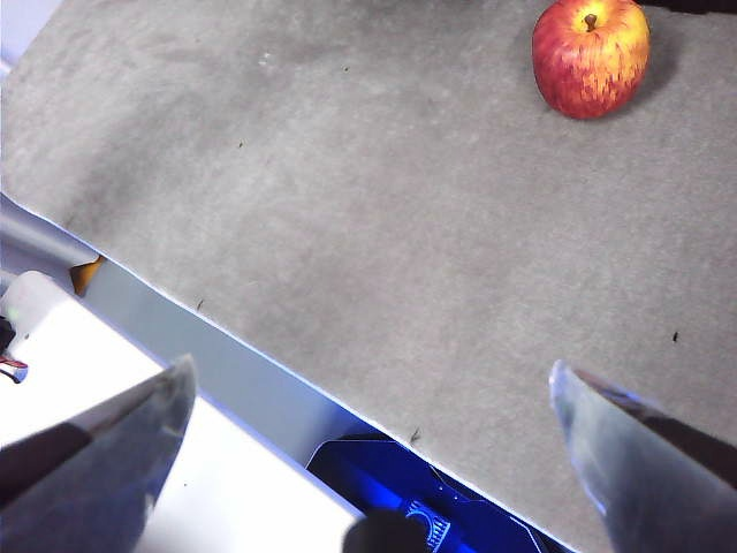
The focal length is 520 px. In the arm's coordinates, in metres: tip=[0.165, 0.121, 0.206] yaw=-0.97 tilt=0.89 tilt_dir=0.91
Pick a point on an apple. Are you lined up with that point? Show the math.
Apple: pixel (591, 55)
Where the gripper would land if it went straight down: (495, 466)
Gap right in the image ~ 0.088 m
Gap up in the image ~ 0.219 m
Image right, in the arm's axes = (cos(yaw), sin(yaw)) = (cos(-0.97), sin(-0.97)) = (0.565, -0.825)
Image up, in the arm's axes = (-sin(yaw), cos(yaw)) = (0.825, 0.565)
Move = gap right * image right + gap up * image up = 0.088 * (0.565, -0.825) + 0.219 * (0.825, 0.565) = (0.230, 0.051) m
Target = tip + move = (0.165, 0.121) + (0.230, 0.051) = (0.395, 0.172) m
Distance to move = sqrt(0.230**2 + 0.051**2) = 0.236 m
Lined up (within 0.02 m)? 0.236 >= 0.02, so no
